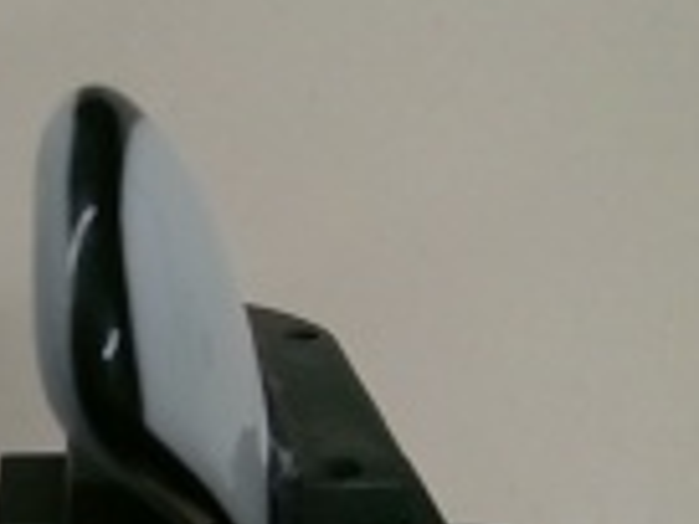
estimated depth of the white ceramic spoon at x=161, y=300 - 76 millimetres
estimated depth of pixel x=665, y=228 - 231 millimetres
estimated depth of pixel x=490, y=38 - 227 millimetres
estimated depth of pixel x=660, y=64 - 246 millimetres
estimated depth of pixel x=562, y=521 - 197 millimetres
